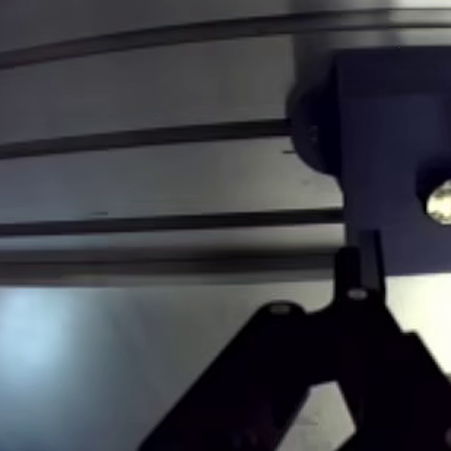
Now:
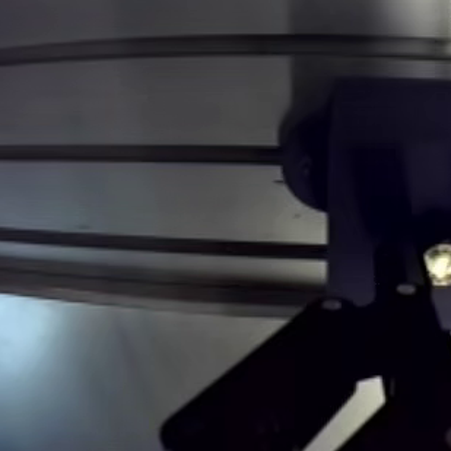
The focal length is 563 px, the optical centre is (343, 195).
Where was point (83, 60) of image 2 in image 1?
[95, 54]
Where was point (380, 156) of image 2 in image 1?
[382, 111]
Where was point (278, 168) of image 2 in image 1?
[287, 139]
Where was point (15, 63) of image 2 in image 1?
[28, 63]
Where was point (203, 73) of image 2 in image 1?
[210, 56]
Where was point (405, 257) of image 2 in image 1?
moved
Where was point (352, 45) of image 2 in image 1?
[345, 20]
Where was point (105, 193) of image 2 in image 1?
[123, 178]
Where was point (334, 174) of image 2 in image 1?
[343, 131]
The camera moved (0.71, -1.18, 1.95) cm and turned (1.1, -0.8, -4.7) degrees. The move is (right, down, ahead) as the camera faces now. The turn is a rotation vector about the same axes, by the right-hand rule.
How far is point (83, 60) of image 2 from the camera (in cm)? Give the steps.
Same point in image 1: (95, 54)
Lens distortion: too large to triangulate
Depth: about 22.5 cm
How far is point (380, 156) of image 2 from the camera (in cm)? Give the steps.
Same point in image 1: (382, 111)
Lens distortion: small
Corrected for the turn = (382, 111) rotated by (-1.1, 0.8, 4.7) degrees = (396, 126)
Parallax in y = 126 - 156 = -30 px
Pixels from centre = 126 - 195 = -69 px
Depth = (focal length * move down - pixels from centre * move ahead) / parallax = (563 * (-1.18) - (-69) * 1.95) / (-30) = (-664.34 - (-134.55)) / (-30) = -529.79 / (-30) = 17.7 cm
